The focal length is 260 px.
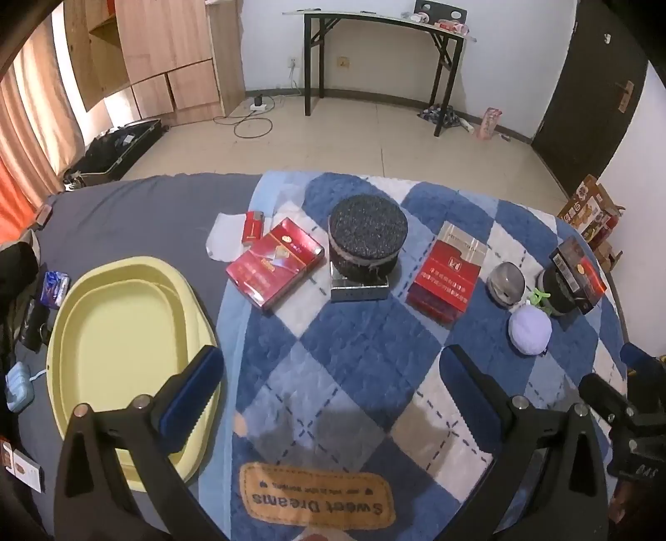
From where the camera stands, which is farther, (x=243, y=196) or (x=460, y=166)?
(x=460, y=166)

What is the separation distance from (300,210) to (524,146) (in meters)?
2.065

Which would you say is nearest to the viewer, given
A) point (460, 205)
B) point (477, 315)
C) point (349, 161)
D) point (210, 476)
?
point (210, 476)

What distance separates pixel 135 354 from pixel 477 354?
0.378 meters

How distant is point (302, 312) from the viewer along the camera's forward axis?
0.258 metres

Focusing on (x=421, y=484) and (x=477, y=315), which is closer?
(x=421, y=484)

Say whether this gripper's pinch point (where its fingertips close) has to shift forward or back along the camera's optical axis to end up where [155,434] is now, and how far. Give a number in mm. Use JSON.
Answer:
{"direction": "back", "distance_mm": 77}

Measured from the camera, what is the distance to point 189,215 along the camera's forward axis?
294mm

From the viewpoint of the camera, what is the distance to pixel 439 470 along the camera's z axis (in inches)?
7.29

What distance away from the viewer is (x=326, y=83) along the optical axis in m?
1.405

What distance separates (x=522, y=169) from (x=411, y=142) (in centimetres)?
79.4

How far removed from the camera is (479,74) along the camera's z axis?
3.732 ft

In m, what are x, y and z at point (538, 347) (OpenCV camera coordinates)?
(0.228, 0.082, 0.211)

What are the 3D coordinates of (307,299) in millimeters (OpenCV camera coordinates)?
(-26, 25, 264)

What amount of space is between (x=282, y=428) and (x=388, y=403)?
0.341 ft

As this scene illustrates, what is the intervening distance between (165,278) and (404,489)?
32.3 centimetres

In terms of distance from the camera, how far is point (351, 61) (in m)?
1.262

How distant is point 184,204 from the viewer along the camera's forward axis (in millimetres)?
301

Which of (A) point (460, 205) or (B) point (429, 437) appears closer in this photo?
(B) point (429, 437)

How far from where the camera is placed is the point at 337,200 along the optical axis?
1.014ft

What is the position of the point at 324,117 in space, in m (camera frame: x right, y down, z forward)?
(-0.046, -0.898, 1.289)

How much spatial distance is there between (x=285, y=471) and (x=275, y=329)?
0.145 m

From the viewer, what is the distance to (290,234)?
0.873 feet

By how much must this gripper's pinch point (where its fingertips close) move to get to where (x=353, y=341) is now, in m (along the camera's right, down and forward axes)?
(0.020, 0.031, 0.116)

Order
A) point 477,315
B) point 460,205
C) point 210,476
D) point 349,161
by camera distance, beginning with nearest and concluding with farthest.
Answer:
point 210,476 < point 477,315 < point 460,205 < point 349,161

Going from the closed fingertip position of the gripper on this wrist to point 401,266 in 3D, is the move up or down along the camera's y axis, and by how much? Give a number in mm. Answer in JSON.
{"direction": "up", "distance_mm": 43}

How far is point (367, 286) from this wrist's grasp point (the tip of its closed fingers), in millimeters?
121
